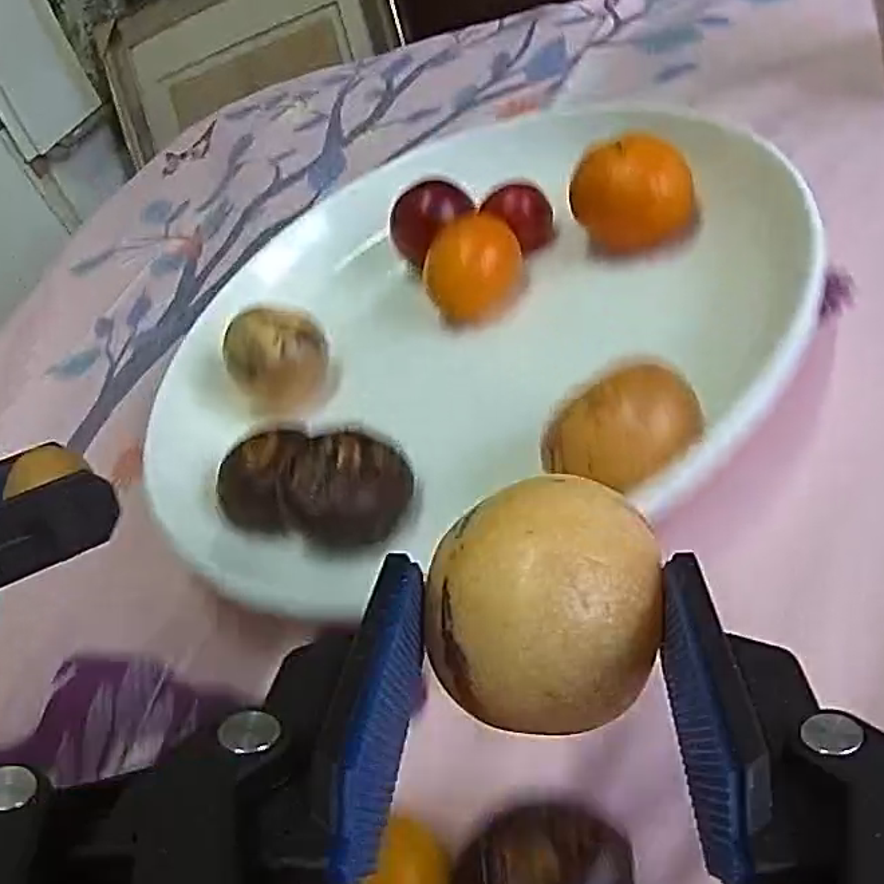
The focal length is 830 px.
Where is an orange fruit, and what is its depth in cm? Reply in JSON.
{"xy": [631, 190], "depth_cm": 29.4}
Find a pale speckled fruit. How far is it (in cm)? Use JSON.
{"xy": [541, 590], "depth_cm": 11.0}
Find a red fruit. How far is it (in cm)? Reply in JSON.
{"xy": [438, 202], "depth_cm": 33.5}
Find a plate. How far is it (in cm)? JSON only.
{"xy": [727, 306], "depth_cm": 27.2}
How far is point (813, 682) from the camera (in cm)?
17.9
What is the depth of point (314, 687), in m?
0.088
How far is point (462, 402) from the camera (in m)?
0.290
